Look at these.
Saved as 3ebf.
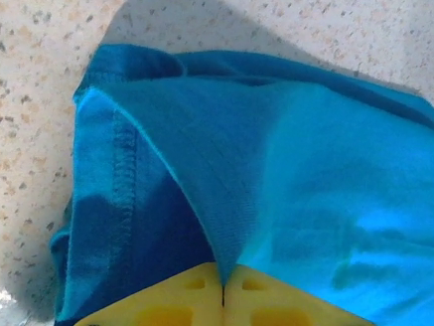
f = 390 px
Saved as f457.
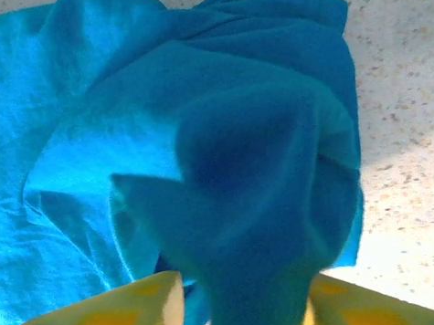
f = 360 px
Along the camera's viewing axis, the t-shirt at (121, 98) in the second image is 127 millimeters out.
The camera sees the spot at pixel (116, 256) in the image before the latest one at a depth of 143 millimeters.
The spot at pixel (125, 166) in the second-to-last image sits 145 millimeters from the camera.
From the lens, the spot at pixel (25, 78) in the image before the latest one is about 141 millimeters away.
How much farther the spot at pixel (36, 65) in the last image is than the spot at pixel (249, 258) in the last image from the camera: 62 millimeters.
